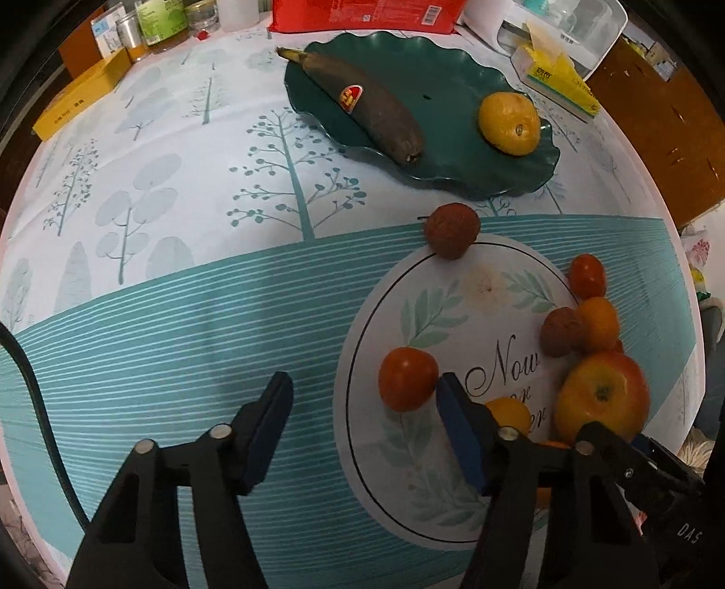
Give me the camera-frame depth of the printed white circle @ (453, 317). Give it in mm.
149mm
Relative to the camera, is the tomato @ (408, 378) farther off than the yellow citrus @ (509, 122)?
no
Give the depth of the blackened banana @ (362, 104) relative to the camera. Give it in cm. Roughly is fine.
14cm
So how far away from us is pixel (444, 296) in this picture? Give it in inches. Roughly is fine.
6in
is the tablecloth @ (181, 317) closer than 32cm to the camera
yes
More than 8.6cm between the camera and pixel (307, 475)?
yes
